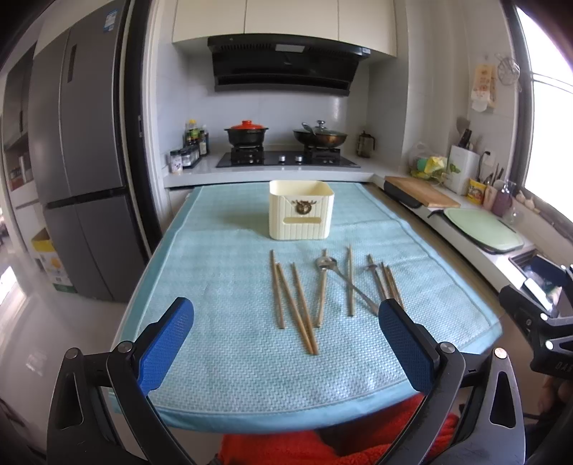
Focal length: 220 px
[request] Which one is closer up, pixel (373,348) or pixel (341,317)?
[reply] Pixel (373,348).
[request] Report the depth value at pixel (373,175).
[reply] 100.2 centimeters.
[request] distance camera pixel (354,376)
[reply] 26.5 centimeters.
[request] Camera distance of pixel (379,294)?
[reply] 41.2 centimeters.
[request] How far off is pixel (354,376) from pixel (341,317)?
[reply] 11.8 centimeters.
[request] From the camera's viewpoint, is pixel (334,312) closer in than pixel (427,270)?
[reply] Yes.
